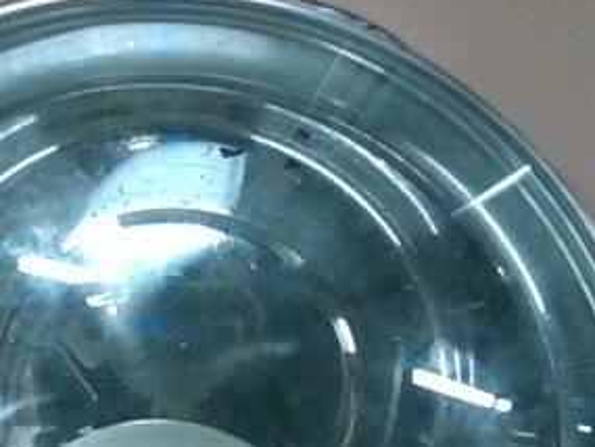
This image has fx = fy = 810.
Quick one: depth of the point at (243, 138), in millimetres? Tell me briefly.
I'd estimate 188 mm.
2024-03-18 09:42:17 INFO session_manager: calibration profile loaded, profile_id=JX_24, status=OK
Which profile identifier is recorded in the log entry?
The recorded profile identifier is JX_24.
What's the camera's distance to the lid at (159, 272), in millimetres? Tell me briefly.
193 mm, roughly.
Work out how far the point at (560, 389) is from the camera's viewpoint. Give it in millimetres. Tell me briefly.
It's about 193 mm away.
Let me know the depth of the point at (213, 84). Give it in millimetres. Tell me briefly.
Depth: 181 mm.
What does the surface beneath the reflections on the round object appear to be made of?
Glass or polished metal
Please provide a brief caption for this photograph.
Close-up of a shiny, round object
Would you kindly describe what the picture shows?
The picture shows a close view of a shiny, circular object with concentric rings and bright reflections, set against a plain brownish background.
